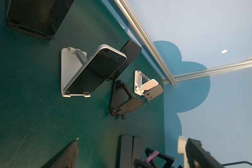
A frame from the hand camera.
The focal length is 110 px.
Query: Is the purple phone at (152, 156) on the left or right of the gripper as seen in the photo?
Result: Right
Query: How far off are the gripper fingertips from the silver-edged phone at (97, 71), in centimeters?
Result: 15.8 centimeters
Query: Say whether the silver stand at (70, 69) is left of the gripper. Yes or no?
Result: Yes
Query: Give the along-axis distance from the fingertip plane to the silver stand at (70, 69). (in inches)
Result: 7.4 inches
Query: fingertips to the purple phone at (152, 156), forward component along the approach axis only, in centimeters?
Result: 10.0 centimeters
